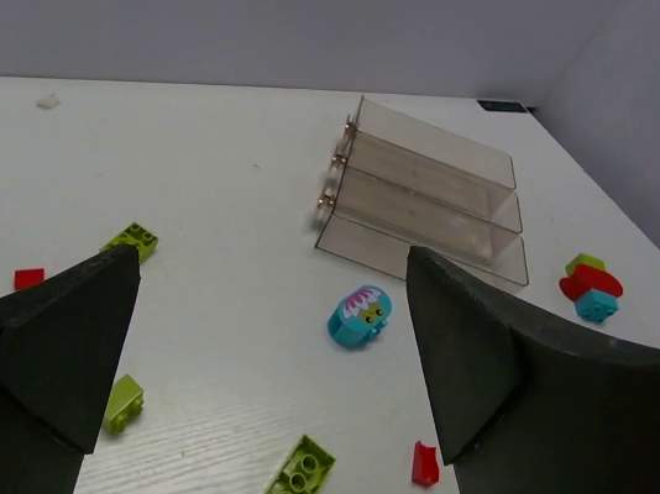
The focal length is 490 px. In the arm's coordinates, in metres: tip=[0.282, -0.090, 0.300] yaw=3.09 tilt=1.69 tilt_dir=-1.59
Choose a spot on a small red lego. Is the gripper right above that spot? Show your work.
Small red lego: pixel (424, 462)
Spot straight below the gripper: below the image
Gap right in the image ≈ 0.203 m
Gap up in the image ≈ 0.047 m
Image right, in the arm's axes = (cos(yaw), sin(yaw)) = (cos(3.09), sin(3.09)) = (-0.999, 0.052)
Image up, in the arm's axes = (-sin(yaw), cos(yaw)) = (-0.052, -0.999)
Move = gap right × image right + gap up × image up = 0.203 × (-0.999, 0.052) + 0.047 × (-0.052, -0.999) = (-0.205, -0.036) m
Target = tip + move = (0.282, -0.090) + (-0.205, -0.036) = (0.077, -0.126) m
Length of the move = √((-0.205)² + (-0.036)²) = 0.208 m
Lined up (within 0.02 m)? 0.208 ≥ 0.02, so no
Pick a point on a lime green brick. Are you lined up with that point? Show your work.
Lime green brick: pixel (141, 235)
Spot straight below the gripper: below the image
Gap right in the image ≈ -0.071 m
Gap up in the image ≈ 0.226 m
Image right, in the arm's axes = (cos(yaw), sin(yaw)) = (cos(3.09), sin(3.09)) = (-0.999, 0.052)
Image up, in the arm's axes = (-sin(yaw), cos(yaw)) = (-0.052, -0.999)
Move = gap right × image right + gap up × image up = -0.071 × (-0.999, 0.052) + 0.226 × (-0.052, -0.999) = (0.059, -0.229) m
Target = tip + move = (0.282, -0.090) + (0.059, -0.229) = (0.341, -0.319) m
Length of the move = √(0.059² + (-0.229)²) = 0.236 m
Lined up (within 0.02 m)? 0.236 ≥ 0.02, so no
